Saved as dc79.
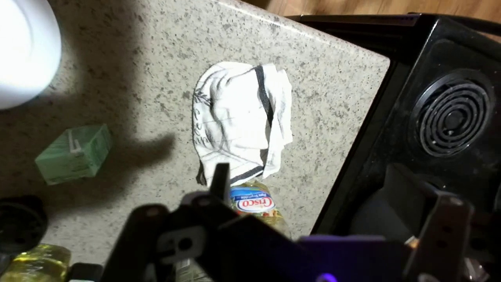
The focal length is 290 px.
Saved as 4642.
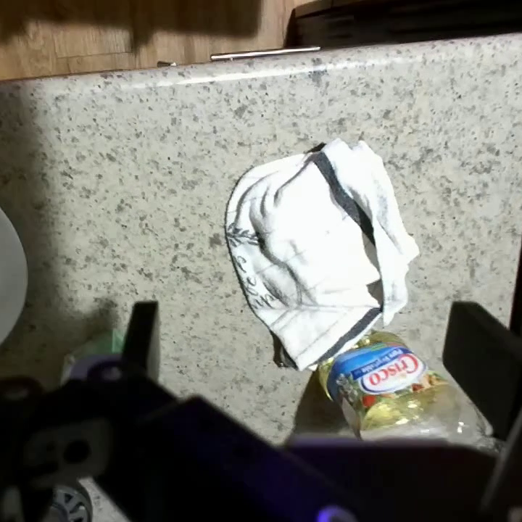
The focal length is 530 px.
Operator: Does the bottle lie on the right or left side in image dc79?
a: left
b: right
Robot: a
